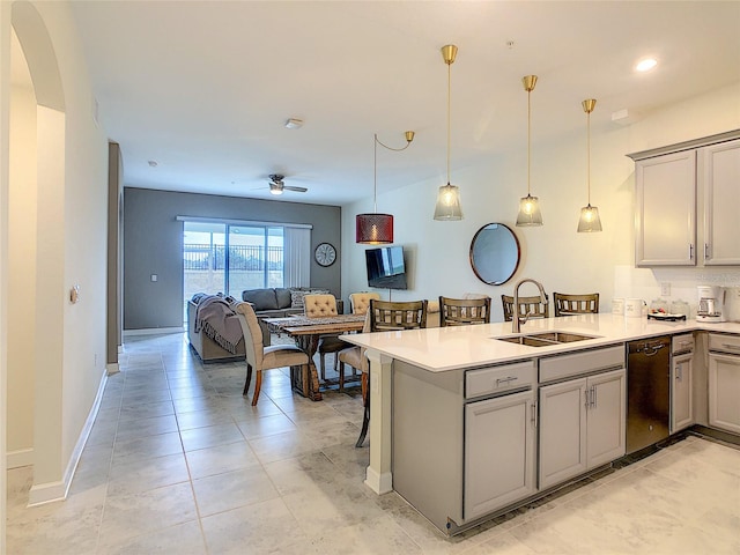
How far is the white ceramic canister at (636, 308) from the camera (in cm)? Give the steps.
Edge pixels: (624, 308), (646, 308)
Actual size ≈ 19.9 cm
Size in pixels = 646 − 624 = 22 px
Focal length ≈ 410 px
Distance = focal length × actual size / size in pixels = 410 × 19.9 / 22 = 370.9 cm
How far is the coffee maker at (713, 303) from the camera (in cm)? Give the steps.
Edge pixels: (711, 285), (711, 322)
Actual size ≈ 29.5 cm
Size in pixels = 322 − 285 = 37 px
Distance = focal length × actual size / size in pixels = 410 × 29.5 / 37 = 326.9 cm
